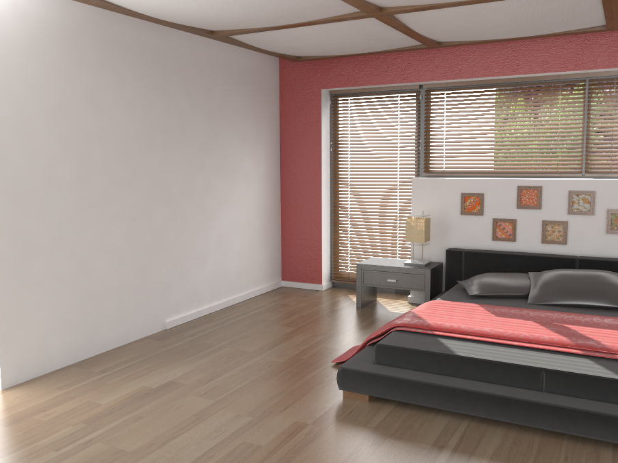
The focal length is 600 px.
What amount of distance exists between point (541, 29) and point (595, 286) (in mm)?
1931

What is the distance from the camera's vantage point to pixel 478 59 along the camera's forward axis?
541cm

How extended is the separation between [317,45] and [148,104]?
1.45 m

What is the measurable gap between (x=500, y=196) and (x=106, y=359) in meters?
3.54

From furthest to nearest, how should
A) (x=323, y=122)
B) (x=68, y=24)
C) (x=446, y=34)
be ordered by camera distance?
(x=323, y=122) → (x=446, y=34) → (x=68, y=24)

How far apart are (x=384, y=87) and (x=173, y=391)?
373 cm

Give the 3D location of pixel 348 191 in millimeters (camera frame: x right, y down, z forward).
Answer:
(412, -421, 6328)

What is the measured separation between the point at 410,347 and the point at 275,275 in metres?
3.18

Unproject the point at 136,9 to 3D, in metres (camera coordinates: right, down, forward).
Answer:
(-1.12, -1.44, 3.86)

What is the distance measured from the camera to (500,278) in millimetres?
4772

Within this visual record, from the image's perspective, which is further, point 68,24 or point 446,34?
point 446,34

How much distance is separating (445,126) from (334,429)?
11.7 feet

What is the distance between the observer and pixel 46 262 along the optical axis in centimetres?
389

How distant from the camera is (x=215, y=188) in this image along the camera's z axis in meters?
5.47

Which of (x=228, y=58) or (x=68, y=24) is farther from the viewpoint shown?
(x=228, y=58)

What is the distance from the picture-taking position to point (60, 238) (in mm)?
3977

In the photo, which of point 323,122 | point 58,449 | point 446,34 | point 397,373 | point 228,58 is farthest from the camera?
point 323,122

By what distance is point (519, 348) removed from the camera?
346cm

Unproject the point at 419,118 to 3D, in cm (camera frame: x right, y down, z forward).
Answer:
(109, -111, 592)

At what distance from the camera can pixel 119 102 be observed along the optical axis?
4.38 metres

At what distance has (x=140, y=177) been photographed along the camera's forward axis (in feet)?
15.1

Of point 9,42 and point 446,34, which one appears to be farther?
point 446,34

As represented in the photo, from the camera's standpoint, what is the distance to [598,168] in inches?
205
